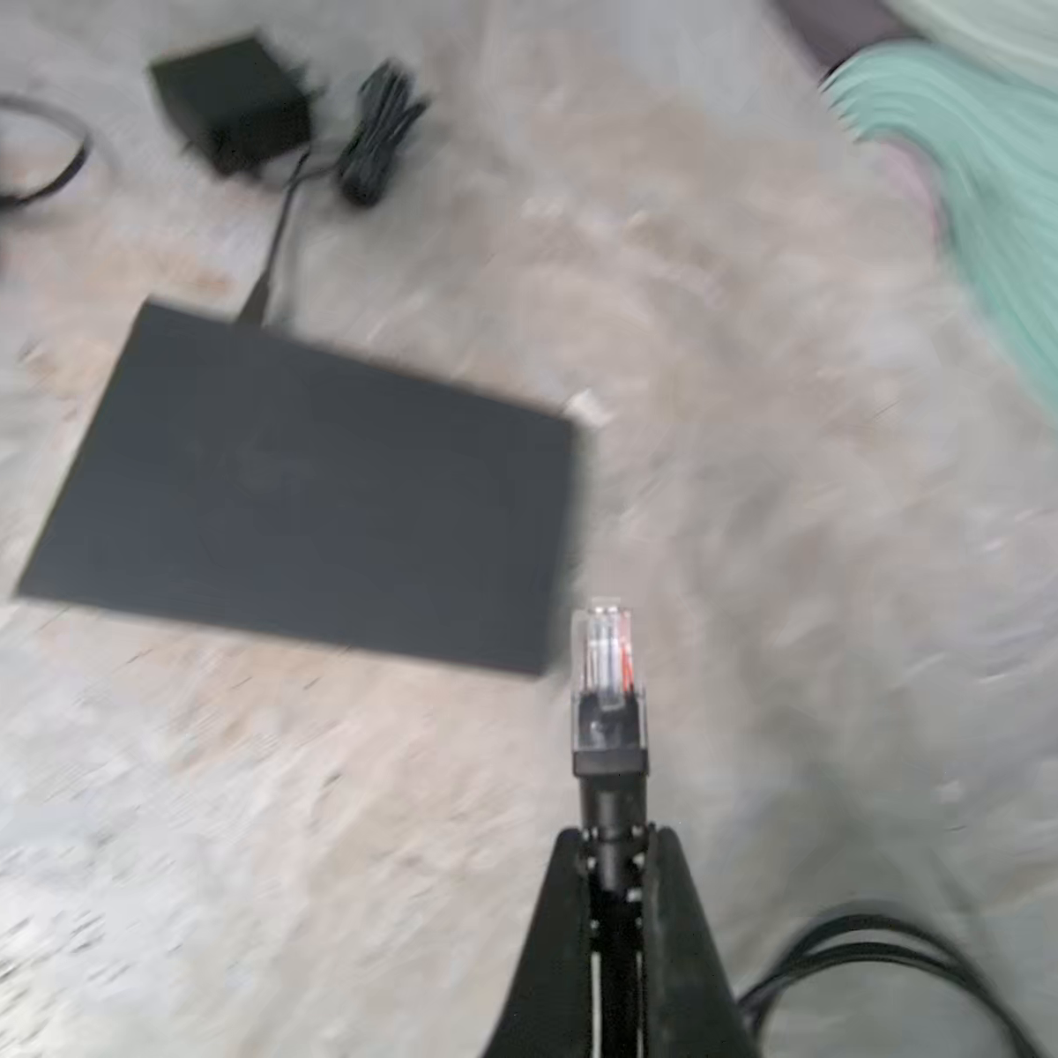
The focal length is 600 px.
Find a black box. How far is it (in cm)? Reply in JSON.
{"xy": [235, 104], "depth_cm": 24.4}
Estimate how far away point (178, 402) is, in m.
0.204
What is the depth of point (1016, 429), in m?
0.403
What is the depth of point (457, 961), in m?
0.204
